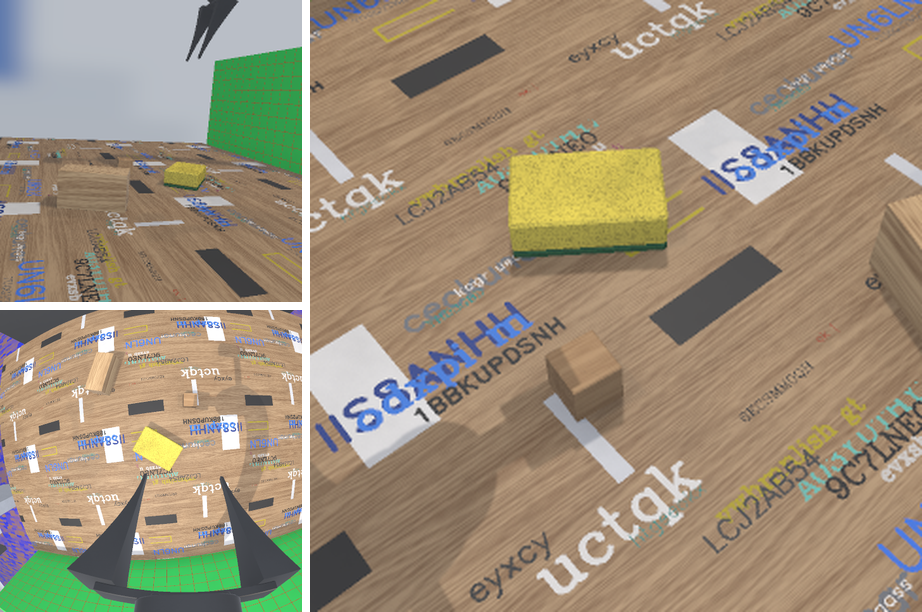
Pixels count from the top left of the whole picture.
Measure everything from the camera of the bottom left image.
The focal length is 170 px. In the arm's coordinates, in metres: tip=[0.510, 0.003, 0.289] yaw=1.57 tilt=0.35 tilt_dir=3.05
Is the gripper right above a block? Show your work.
Block: pixel (103, 373)
Going straight down, the gripper lands at: (176, 451)
Error right in the image ≈ -0.187 m
Error up in the image ≈ 0.190 m
Image right, in the arm's axes = (cos(yaw), sin(yaw)) = (cos(1.57), sin(1.57)) = (0.001, 1.000)
Image up, in the arm's axes = (-sin(yaw), cos(yaw)) = (-1.000, 0.001)
Move = error right * image right + error up * image up = -0.187 * (0.001, 1.000) + 0.190 * (-1.000, 0.001) = (-0.190, -0.187) m
New position = tip + move = (0.510, 0.003) + (-0.190, -0.187) = (0.320, -0.184) m
Length of the move = sqrt((-0.190)^2 + (-0.187)^2) = 0.267 m
Lined up (within 0.02 m)? 0.267 >= 0.02, so no
